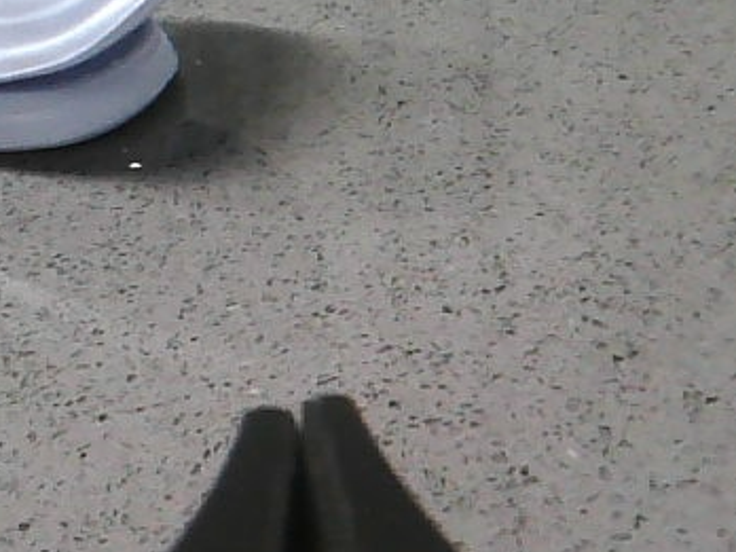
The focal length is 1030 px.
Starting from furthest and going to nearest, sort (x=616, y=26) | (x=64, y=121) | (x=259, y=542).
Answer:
(x=616, y=26)
(x=64, y=121)
(x=259, y=542)

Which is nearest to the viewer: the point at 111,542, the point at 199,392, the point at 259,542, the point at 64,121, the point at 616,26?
the point at 259,542

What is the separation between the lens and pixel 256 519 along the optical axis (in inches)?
3.48

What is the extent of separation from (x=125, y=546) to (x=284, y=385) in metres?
0.054

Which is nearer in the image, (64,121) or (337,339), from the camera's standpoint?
(337,339)

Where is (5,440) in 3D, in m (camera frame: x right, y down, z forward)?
(-0.091, 0.042, 0.261)

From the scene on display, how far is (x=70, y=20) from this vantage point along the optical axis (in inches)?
11.21

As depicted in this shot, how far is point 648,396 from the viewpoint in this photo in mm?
246

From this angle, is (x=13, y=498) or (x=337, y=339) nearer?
(x=13, y=498)

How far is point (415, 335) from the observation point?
269 millimetres

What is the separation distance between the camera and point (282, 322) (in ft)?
0.913

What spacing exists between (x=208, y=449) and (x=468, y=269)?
0.281 feet

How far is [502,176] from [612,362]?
78 millimetres

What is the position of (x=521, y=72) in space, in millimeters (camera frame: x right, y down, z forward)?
(52, -69, 351)

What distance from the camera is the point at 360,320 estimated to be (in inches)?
10.83

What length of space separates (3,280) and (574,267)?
0.167 m

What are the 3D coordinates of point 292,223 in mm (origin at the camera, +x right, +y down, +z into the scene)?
(-22, -16, 308)

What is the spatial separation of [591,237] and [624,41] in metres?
0.102

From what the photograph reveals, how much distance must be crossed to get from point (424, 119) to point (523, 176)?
0.045 metres

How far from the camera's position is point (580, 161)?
31.1 centimetres

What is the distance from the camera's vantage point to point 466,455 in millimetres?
240

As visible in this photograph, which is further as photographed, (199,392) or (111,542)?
(199,392)

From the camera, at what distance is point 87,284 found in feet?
0.985
